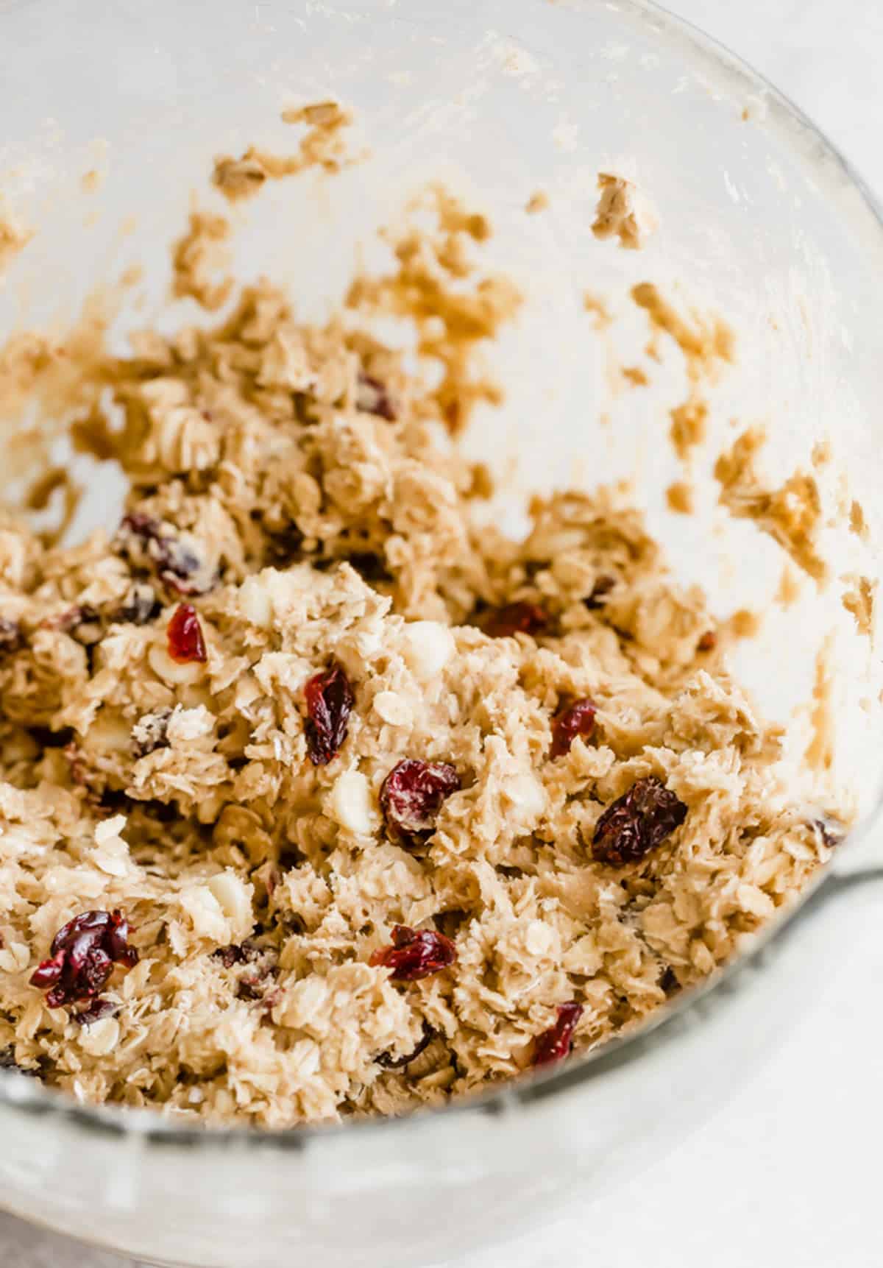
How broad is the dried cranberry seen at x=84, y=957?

The span of the dried cranberry seen at x=84, y=957 from edge to edge is 0.9 cm.

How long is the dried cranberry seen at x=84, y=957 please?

At its longest, the dried cranberry seen at x=84, y=957 measures roughly 1.5 cm.

